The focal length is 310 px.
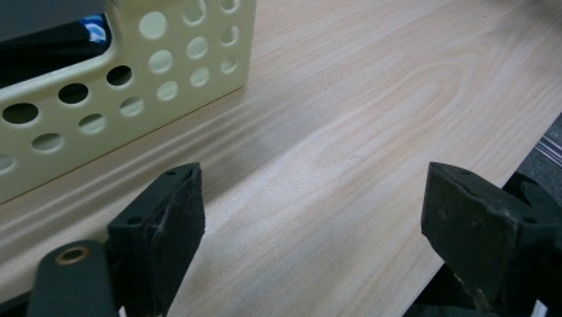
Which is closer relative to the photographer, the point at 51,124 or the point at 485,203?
the point at 485,203

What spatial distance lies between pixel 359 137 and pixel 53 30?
0.138 metres

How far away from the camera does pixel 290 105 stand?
16.0cm

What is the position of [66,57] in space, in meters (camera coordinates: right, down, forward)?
(-0.084, -0.039, 0.122)

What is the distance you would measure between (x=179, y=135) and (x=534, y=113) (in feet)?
0.676

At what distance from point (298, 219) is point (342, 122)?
0.059 metres

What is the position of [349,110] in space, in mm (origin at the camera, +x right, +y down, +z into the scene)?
(36, -26, 164)

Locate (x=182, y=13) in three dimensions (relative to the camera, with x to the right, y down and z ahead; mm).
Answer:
(-32, -47, 101)

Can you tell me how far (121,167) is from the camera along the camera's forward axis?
12.9 centimetres

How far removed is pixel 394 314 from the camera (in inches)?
4.43

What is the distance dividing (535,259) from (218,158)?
0.112 metres

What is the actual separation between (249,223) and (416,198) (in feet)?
0.252

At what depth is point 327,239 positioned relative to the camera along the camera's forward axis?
12.4 cm

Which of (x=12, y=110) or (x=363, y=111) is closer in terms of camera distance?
(x=12, y=110)

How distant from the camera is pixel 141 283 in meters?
0.064

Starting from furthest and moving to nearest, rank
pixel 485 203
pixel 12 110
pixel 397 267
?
pixel 397 267 > pixel 12 110 > pixel 485 203

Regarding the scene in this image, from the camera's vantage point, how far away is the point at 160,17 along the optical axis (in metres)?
0.098

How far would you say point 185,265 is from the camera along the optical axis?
80mm

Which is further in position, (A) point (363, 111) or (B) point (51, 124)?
(A) point (363, 111)

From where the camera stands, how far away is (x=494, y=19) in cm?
23.7

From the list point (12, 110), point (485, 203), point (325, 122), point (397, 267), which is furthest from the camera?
point (325, 122)

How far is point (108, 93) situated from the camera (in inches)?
4.18

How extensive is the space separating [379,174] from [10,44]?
15.5 centimetres
